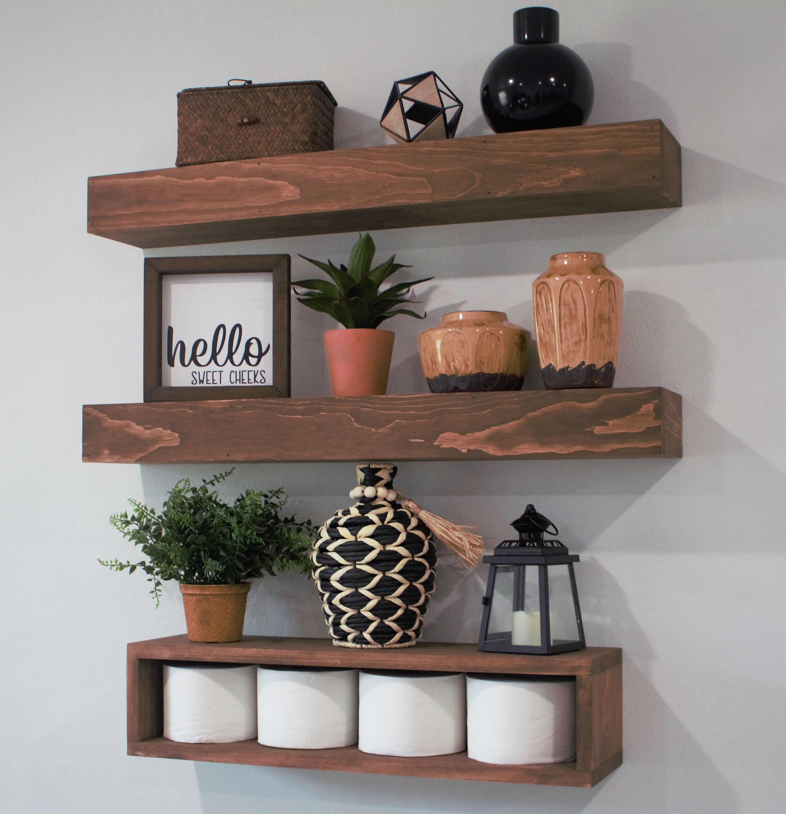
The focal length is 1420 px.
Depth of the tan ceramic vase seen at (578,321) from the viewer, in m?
1.53 meters.
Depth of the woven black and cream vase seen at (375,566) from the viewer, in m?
1.60 meters.
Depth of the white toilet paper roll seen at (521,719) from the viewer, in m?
1.52 meters.
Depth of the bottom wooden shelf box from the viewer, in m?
1.56 meters.
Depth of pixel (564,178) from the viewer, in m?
1.55 meters.
